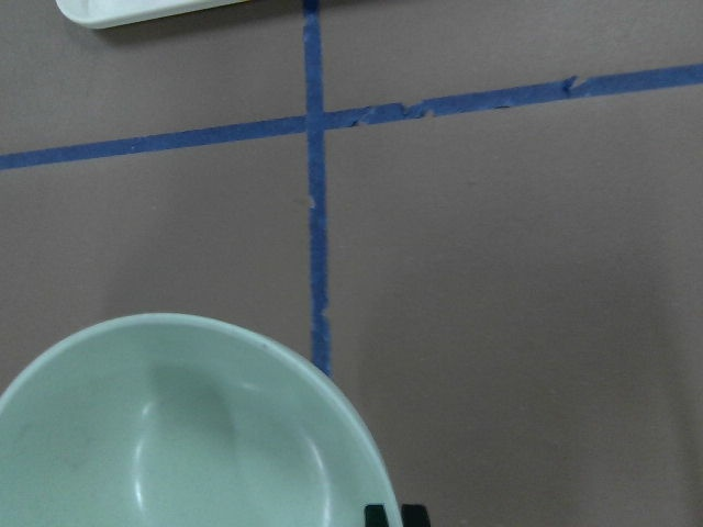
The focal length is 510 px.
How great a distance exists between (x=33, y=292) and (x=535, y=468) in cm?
29.7

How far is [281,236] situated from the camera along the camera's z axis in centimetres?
27.3

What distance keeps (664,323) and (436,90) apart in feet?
0.506

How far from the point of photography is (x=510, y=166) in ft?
0.816

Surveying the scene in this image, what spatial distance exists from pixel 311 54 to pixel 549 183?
14.7 centimetres

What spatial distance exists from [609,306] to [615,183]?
0.057 metres

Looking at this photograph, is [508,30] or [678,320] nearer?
[678,320]

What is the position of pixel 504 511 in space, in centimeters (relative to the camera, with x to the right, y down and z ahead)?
(6.9, 11.3, 23.0)

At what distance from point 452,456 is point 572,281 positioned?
0.099 metres

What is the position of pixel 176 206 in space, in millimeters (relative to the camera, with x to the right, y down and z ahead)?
(-101, -31, 291)

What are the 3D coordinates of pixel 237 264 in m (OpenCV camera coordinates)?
(-0.063, 0.001, 0.277)

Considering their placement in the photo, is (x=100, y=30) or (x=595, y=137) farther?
(x=100, y=30)

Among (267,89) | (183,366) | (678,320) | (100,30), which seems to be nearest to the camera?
(183,366)

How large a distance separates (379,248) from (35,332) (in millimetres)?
214

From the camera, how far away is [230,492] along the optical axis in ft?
0.647

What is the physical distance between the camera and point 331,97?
27.7cm

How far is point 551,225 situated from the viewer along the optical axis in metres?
0.241

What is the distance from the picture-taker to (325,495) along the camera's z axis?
0.193 m

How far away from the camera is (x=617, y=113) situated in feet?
0.786

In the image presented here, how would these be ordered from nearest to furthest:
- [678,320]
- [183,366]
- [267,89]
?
[183,366], [678,320], [267,89]

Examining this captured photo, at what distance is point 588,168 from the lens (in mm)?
240

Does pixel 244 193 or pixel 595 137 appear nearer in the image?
pixel 595 137

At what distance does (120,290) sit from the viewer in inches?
11.54
